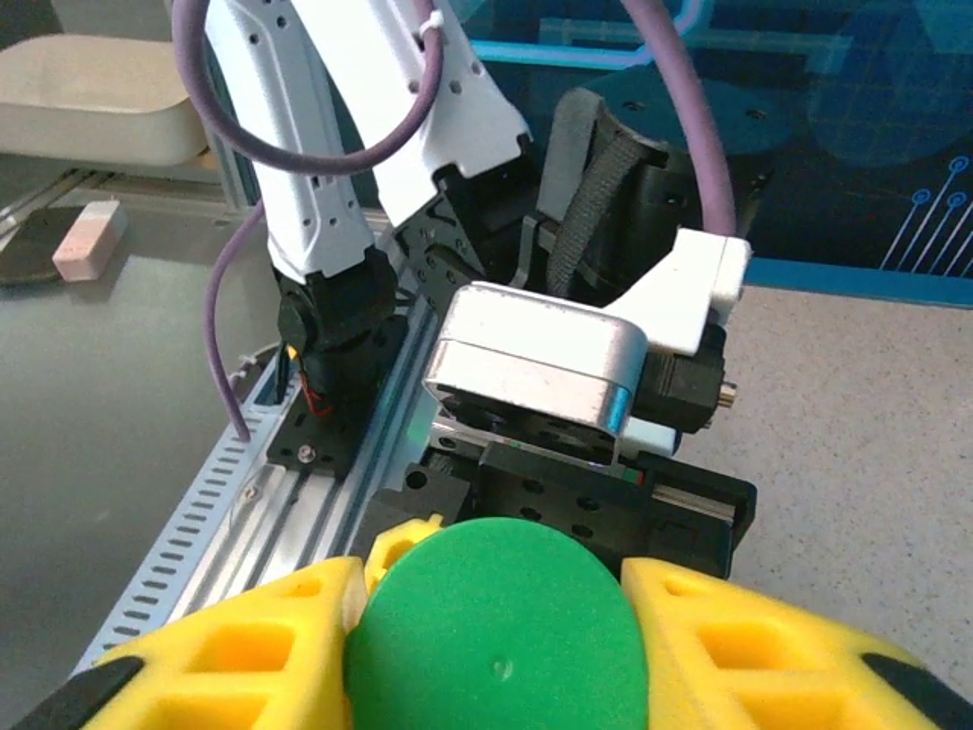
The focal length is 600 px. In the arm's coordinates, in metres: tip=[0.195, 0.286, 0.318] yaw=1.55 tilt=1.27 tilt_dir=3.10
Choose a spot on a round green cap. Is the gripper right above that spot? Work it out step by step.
Round green cap: pixel (487, 639)
Where the gripper would land: (497, 592)
Gap right in the picture ≈ -0.002 m
Gap up in the picture ≈ -0.014 m
Picture right, in the arm's axes = (cos(yaw), sin(yaw)) = (cos(1.55), sin(1.55)) = (0.021, 1.000)
Picture up, in the arm's axes = (-sin(yaw), cos(yaw)) = (-1.000, 0.021)
Move = gap right × picture right + gap up × picture up = -0.002 × (0.021, 1.000) + (-0.014) × (-1.000, 0.021) = (0.014, -0.002) m
Target = tip + move = (0.195, 0.286) + (0.014, -0.002) = (0.209, 0.284) m
Distance to move = √(0.014² + (-0.002)²) = 0.014 m
Lined up (within 0.02 m)? 0.014 < 0.02, so yes
